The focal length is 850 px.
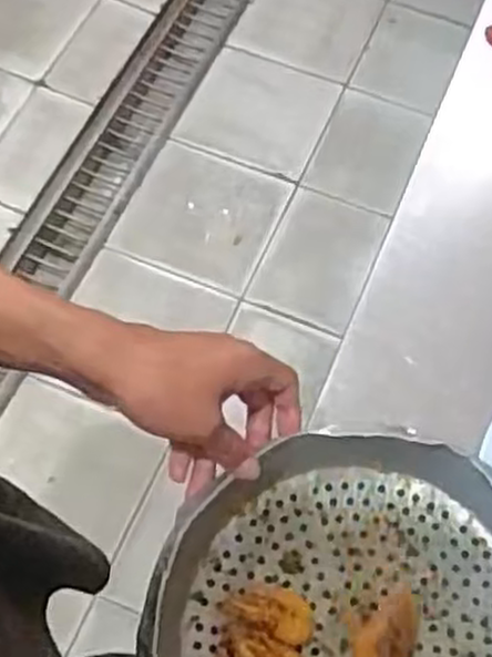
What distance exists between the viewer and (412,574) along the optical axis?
1.760 ft

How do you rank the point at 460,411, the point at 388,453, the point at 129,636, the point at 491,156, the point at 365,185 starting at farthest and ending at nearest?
the point at 365,185
the point at 129,636
the point at 491,156
the point at 460,411
the point at 388,453

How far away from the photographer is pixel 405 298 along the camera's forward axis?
2.302 ft

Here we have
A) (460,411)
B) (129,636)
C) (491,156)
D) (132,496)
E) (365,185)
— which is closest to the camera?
(460,411)

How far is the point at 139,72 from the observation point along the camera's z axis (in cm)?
187.1

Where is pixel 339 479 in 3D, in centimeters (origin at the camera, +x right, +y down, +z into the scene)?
(6.2, 9.9, 55.2)

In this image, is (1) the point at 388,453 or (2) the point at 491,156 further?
(2) the point at 491,156

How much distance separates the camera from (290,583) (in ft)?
1.742

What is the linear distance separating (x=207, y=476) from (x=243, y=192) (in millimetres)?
1335

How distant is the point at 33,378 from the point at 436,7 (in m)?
1.275

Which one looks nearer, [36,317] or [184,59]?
[36,317]

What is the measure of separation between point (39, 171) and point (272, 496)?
1409mm

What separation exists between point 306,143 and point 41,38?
2.215 ft

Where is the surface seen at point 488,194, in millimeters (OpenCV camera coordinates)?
(216, -119, 750)

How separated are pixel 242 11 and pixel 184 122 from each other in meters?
0.365

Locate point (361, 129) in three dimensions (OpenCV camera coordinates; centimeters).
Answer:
(25.4, -43.7, 185.4)

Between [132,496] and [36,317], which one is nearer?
[36,317]

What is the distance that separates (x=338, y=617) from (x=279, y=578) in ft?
0.143

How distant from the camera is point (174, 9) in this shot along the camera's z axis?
6.599 feet

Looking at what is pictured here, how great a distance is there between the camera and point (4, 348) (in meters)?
0.443

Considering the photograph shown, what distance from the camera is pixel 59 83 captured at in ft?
6.035

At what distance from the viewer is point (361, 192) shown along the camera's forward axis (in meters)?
1.765

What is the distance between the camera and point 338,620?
52.6 cm
